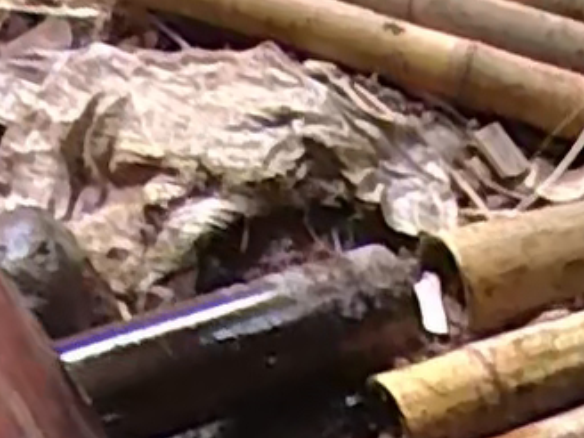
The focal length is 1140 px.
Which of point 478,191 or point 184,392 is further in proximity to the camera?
point 478,191

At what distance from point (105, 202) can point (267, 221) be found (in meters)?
0.159

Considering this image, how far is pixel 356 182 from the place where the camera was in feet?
2.776

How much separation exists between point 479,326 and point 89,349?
265 millimetres

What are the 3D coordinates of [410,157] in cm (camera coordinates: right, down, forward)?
(9.2, -4.8, 88.1)

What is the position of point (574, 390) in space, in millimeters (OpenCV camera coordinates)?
(180, 110, 717)

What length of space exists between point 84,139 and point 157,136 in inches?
3.17

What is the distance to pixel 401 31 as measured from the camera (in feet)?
3.192

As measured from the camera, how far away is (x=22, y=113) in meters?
0.967

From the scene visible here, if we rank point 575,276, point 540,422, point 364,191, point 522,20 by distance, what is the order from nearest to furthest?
point 540,422 < point 575,276 < point 364,191 < point 522,20

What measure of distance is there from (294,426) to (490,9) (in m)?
0.435

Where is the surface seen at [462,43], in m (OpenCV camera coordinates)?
(0.143, -0.148, 0.955)

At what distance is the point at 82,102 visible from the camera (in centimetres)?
95.2

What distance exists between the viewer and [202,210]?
0.797 meters

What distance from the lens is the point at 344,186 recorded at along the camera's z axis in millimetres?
839

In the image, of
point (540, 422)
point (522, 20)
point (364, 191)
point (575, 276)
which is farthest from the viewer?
point (522, 20)

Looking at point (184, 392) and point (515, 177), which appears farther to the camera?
point (515, 177)

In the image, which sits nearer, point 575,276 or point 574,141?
point 575,276

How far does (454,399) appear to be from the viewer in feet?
2.290

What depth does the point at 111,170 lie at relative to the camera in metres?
0.920

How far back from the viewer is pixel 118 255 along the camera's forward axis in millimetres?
843

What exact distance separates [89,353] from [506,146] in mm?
408

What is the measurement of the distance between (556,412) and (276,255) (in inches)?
9.19
